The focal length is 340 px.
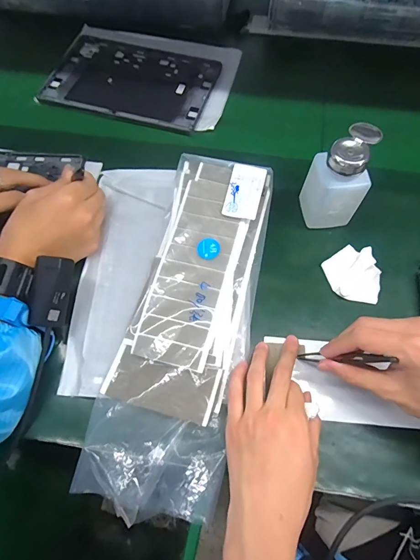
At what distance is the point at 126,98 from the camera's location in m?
0.536

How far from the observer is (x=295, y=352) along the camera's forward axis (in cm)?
35.3

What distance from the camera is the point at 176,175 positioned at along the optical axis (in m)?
0.441

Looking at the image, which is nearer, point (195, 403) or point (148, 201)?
point (195, 403)

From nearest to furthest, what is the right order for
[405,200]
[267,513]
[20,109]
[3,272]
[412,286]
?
1. [267,513]
2. [3,272]
3. [412,286]
4. [405,200]
5. [20,109]

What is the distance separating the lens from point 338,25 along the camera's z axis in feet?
1.924

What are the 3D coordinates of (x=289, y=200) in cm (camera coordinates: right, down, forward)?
(10.2, -10.2, 44.2)

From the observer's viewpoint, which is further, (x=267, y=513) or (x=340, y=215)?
(x=340, y=215)

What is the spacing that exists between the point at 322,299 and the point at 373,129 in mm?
186

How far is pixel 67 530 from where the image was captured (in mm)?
716

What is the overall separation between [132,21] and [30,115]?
0.913 ft

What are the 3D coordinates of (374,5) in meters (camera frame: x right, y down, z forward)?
(0.270, -0.451, 0.567)

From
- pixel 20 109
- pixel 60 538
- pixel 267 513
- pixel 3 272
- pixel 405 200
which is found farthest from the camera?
pixel 60 538

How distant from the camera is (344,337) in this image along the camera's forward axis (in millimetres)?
300

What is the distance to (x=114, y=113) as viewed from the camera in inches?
20.28

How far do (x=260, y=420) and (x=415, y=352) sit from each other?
135 mm

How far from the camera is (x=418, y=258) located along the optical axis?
1.377 feet

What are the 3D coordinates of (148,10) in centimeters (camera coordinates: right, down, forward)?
(-10.9, -47.9, 61.4)

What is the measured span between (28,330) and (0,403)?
0.230 ft

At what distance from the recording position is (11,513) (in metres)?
0.565

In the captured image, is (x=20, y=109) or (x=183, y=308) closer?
(x=183, y=308)

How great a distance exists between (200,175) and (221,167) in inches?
1.10

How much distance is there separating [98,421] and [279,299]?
22.7cm
